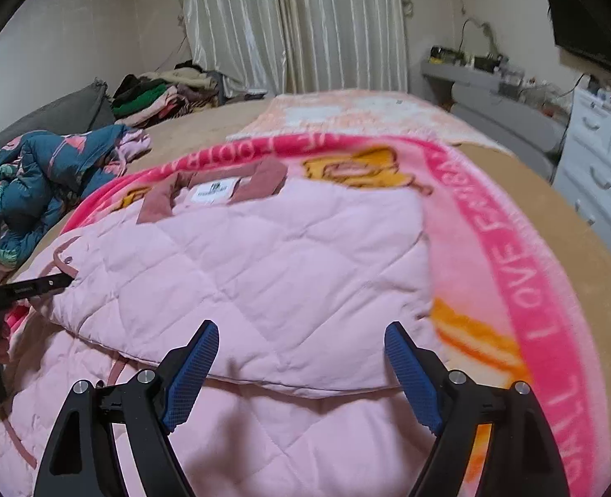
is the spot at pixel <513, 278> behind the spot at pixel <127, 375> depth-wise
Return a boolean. true
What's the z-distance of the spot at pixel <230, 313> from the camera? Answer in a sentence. It's 158 mm away.
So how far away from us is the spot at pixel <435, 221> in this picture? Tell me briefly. Roughly 277 mm from the viewpoint.
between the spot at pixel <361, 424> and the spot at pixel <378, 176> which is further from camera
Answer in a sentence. The spot at pixel <378, 176> is farther.
